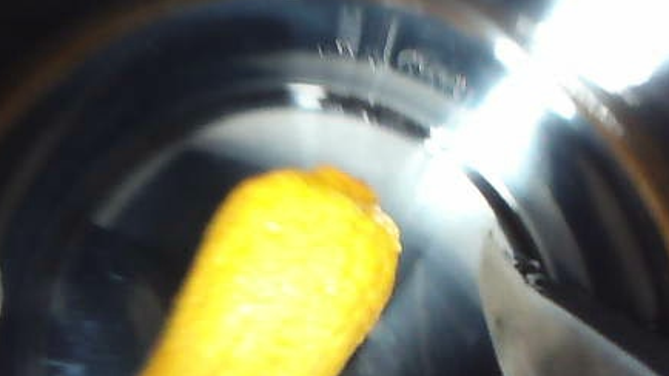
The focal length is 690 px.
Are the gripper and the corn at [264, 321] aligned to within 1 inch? Yes.
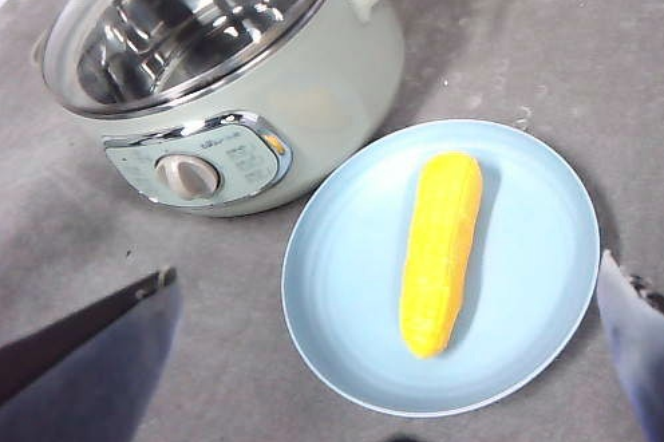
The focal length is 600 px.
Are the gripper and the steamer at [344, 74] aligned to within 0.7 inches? No.
